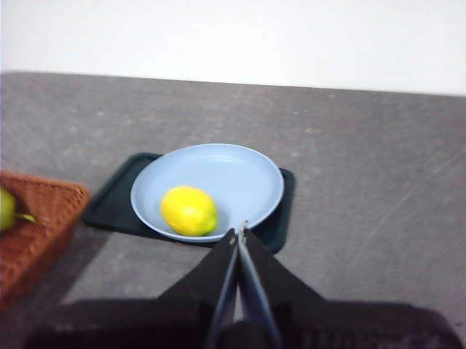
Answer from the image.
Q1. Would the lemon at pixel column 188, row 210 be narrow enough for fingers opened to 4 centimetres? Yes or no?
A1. no

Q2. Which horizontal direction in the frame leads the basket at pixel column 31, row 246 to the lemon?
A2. right

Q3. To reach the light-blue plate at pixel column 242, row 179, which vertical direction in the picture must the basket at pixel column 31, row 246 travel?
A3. up

